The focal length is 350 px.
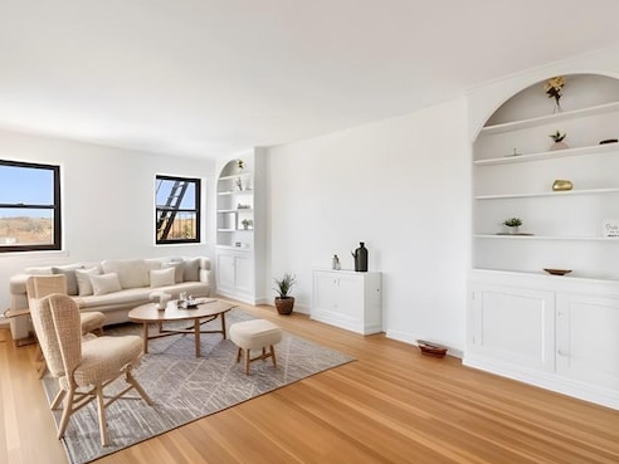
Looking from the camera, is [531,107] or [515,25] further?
[531,107]

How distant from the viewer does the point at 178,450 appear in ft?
7.03

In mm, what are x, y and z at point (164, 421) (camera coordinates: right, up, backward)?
(-1014, -1328, -2444)

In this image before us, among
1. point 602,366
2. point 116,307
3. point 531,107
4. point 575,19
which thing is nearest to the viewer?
point 575,19

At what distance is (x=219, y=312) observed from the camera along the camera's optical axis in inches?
149

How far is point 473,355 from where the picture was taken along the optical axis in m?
3.41

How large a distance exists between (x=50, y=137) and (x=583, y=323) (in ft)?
22.4

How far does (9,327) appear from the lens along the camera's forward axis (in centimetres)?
476

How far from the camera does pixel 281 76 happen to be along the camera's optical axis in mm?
3145

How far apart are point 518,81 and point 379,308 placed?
9.61 feet

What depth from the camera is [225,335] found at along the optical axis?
4.38 m

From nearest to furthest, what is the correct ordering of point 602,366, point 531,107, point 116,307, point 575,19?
point 575,19 → point 602,366 → point 531,107 → point 116,307

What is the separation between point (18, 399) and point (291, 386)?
2.16 meters

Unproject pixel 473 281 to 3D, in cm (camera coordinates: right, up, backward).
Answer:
(160, -48, -340)

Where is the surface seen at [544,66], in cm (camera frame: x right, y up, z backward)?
(196, 138, -292)

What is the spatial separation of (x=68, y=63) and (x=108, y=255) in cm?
375

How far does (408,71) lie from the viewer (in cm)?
304

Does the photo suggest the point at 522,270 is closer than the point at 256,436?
No

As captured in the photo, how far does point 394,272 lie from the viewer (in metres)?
4.42

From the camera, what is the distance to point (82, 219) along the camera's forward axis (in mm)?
5581

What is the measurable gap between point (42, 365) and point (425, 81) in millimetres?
4535

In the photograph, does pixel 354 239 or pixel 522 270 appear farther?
pixel 354 239

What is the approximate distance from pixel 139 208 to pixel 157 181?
26.1 inches
